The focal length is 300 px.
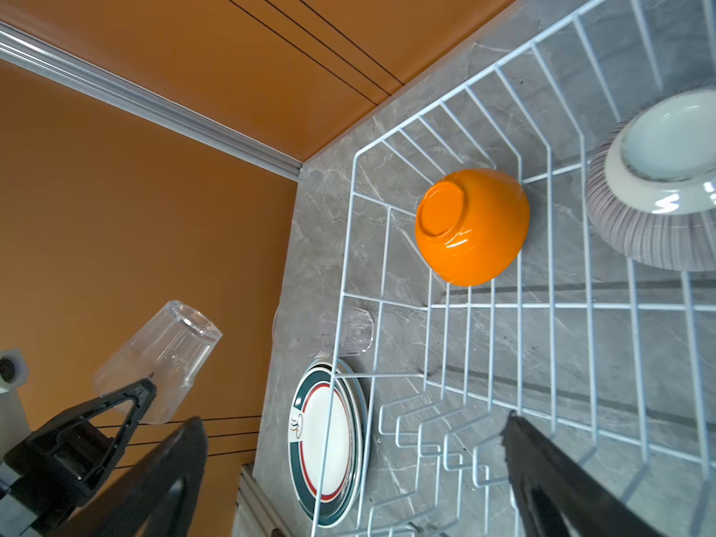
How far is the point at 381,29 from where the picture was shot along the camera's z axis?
0.45 metres

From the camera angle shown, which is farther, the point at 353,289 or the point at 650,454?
the point at 353,289

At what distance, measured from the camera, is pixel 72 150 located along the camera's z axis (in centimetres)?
57.5

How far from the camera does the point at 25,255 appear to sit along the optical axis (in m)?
0.53

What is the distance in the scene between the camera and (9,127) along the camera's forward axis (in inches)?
20.66

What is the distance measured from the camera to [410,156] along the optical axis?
46.3 cm

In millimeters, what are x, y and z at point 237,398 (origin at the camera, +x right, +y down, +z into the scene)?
(-293, 295, 733)

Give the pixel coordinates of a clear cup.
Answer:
(157, 358)

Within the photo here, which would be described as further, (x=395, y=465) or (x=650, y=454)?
(x=395, y=465)

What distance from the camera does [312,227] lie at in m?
0.68

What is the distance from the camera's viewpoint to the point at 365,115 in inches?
24.85

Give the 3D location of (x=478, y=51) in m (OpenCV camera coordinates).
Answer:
(0.160, -0.271, 0.395)

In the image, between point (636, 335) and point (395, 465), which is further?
point (395, 465)

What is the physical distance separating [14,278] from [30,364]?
0.14 meters

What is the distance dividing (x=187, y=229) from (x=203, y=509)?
0.59 meters

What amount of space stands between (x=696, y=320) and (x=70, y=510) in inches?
18.75

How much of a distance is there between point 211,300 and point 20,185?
0.38m

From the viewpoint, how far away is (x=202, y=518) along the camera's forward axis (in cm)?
68.0
